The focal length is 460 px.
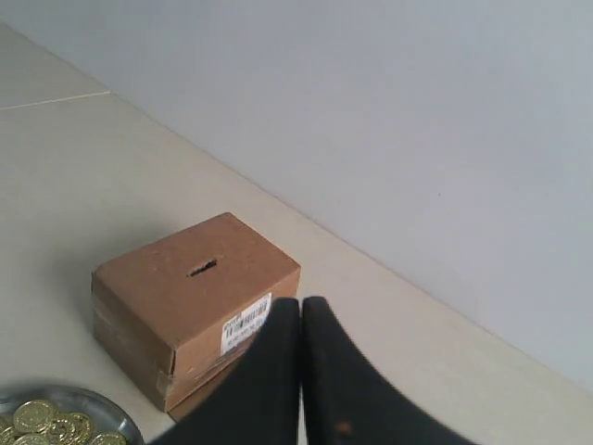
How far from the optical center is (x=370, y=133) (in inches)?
27.77

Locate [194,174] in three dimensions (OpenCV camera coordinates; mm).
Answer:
(-188, -54, 853)

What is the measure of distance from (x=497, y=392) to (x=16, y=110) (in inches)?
36.83

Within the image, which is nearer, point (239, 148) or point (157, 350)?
point (157, 350)

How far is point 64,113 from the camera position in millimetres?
907

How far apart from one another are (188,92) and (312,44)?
1.037 ft

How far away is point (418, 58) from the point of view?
62.3 centimetres

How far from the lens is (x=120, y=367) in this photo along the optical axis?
0.500 meters

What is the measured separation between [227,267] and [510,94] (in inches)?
16.01

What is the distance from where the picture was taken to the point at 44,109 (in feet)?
2.944

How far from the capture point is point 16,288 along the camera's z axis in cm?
55.1

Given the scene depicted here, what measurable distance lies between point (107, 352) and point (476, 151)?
523mm

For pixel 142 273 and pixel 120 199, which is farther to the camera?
pixel 120 199

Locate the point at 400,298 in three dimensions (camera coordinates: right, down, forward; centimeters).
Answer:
(16.8, 15.1, 72.5)

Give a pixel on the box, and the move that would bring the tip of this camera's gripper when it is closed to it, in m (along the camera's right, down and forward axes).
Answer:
(177, 297), offset (-0.121, 0.062, 0.349)

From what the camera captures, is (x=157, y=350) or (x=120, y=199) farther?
(x=120, y=199)

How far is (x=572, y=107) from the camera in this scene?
538 mm

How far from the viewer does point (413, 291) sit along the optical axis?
0.748 meters
